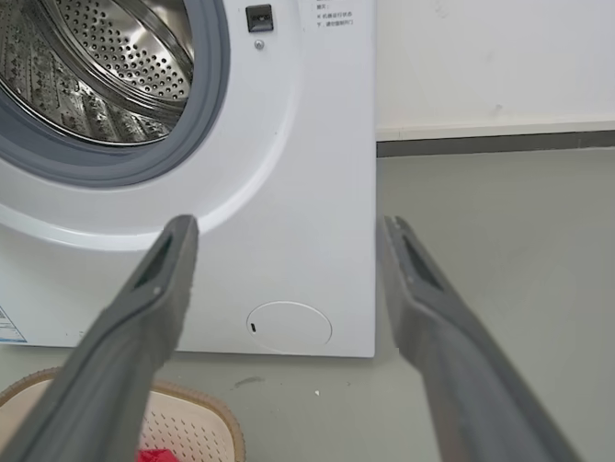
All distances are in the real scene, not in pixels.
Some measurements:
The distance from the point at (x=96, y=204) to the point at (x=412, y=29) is 73cm.
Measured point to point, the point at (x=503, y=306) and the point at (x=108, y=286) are 60cm apart.
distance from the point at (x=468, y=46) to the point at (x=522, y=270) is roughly 47cm
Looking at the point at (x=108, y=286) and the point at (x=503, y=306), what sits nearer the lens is the point at (x=108, y=286).
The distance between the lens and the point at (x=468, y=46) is 94cm.
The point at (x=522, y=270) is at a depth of 81cm.
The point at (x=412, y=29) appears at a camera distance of 93cm.
